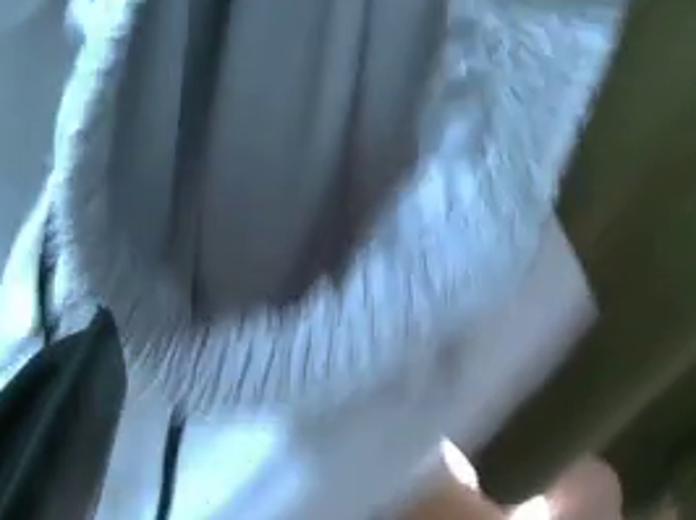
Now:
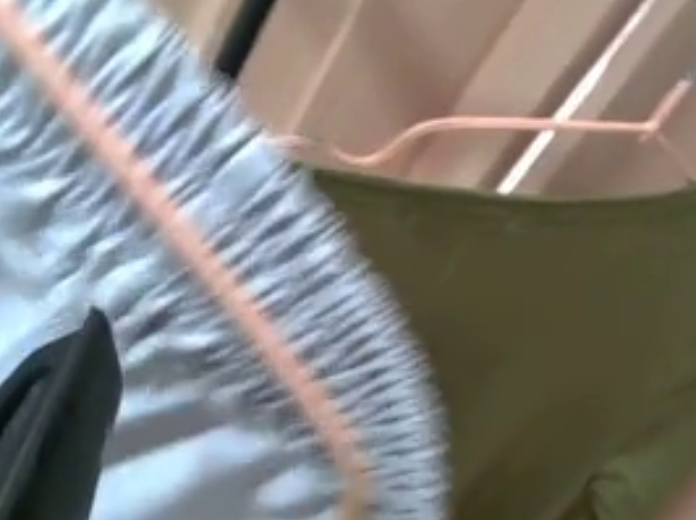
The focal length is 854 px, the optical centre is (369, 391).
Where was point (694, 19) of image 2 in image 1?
out of view
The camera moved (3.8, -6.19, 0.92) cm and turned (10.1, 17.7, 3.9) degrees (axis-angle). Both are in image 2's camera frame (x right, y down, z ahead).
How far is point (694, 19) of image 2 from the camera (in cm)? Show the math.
Match in image 1: out of view, so can't triangulate
Depth ~ 51.5 cm
